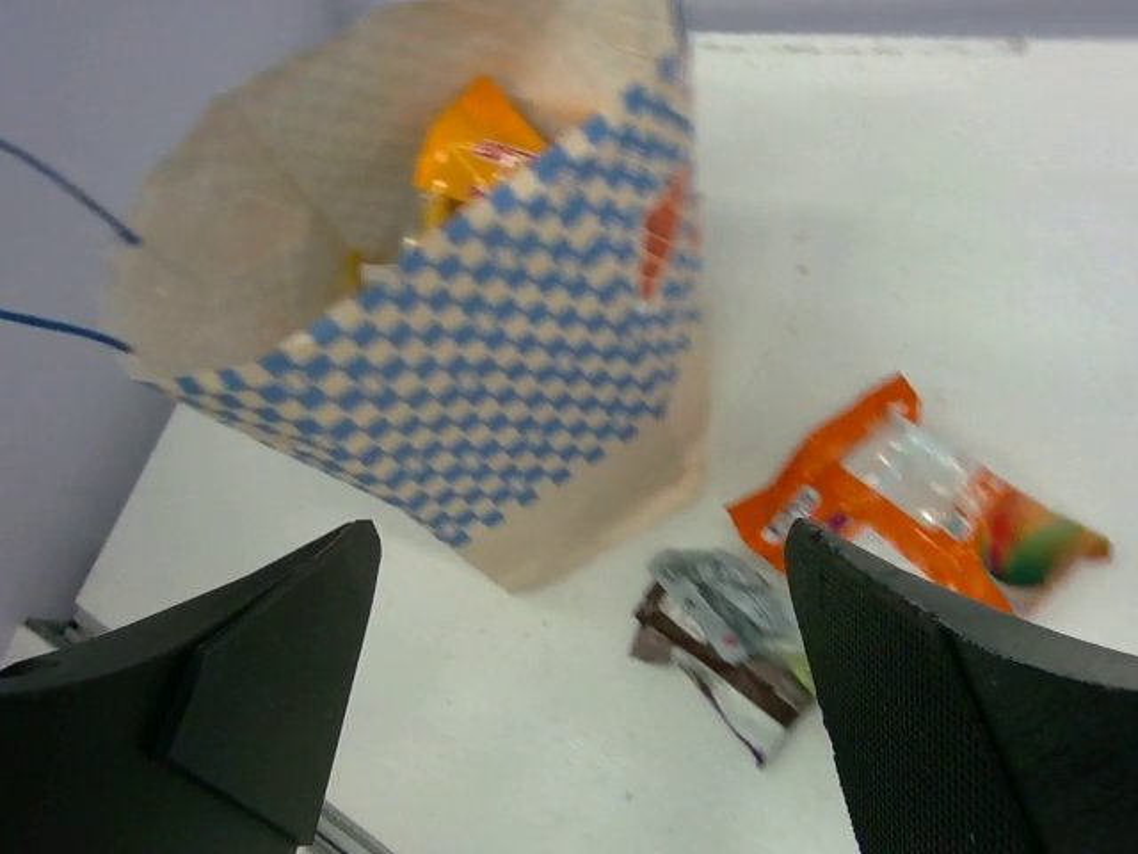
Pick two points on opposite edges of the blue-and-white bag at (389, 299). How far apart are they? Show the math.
Physical span ≈ 31.1 cm
Edge pixels: (105, 316), (700, 281)
Span in pixels = √((700 - 105)² + (316 - 281)²) = 596 px
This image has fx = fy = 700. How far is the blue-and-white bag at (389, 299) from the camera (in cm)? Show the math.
Distance from the camera = focal length × physical span / span in pixels = 700 × 31.1 / 596 = 36.5 cm
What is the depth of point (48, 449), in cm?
66.7
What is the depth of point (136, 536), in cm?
68.3
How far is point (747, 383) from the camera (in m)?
0.495
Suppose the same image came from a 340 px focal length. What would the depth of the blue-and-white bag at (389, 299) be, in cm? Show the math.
Distance from the camera = focal length × physical span / span in pixels = 340 × 31.1 / 596 = 17.7 cm
